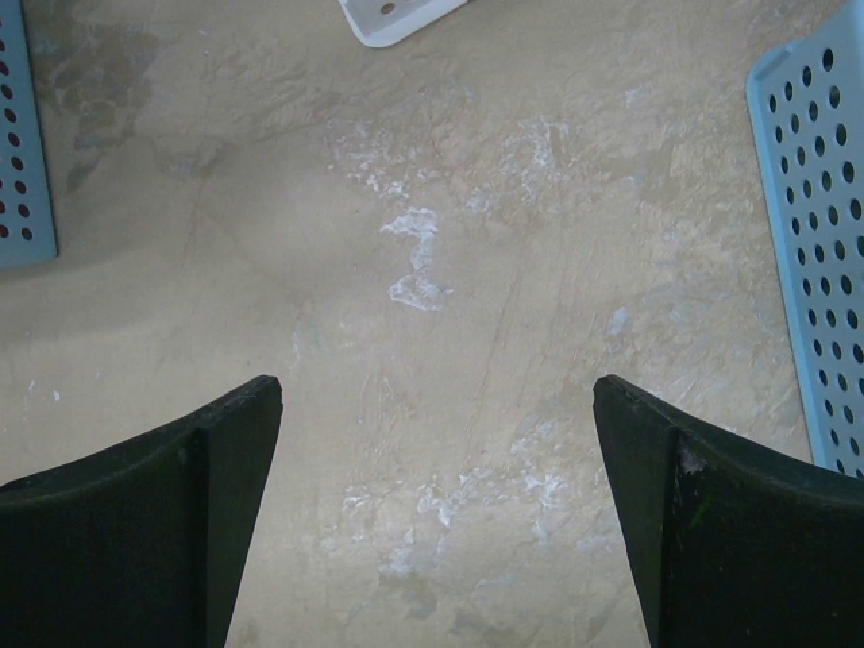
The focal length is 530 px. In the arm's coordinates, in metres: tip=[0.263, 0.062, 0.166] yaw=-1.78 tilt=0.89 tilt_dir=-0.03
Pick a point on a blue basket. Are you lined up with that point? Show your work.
Blue basket: pixel (805, 87)
Spot straight below the gripper: (501, 353)
Gap right in the image ≈ 0.134 m
Gap up in the image ≈ 0.115 m
Image right, in the arm's axes = (cos(yaw), sin(yaw)) = (cos(-1.78), sin(-1.78)) = (-0.208, -0.978)
Image up, in the arm's axes = (-sin(yaw), cos(yaw)) = (0.978, -0.208)
Move = gap right * image right + gap up * image up = 0.134 * (-0.208, -0.978) + 0.115 * (0.978, -0.208) = (0.085, -0.155) m
Target = tip + move = (0.263, 0.062) + (0.085, -0.155) = (0.348, -0.093) m
Length of the move = sqrt(0.085^2 + (-0.155)^2) = 0.177 m
Lined up (within 0.02 m)? 0.177 >= 0.02, so no
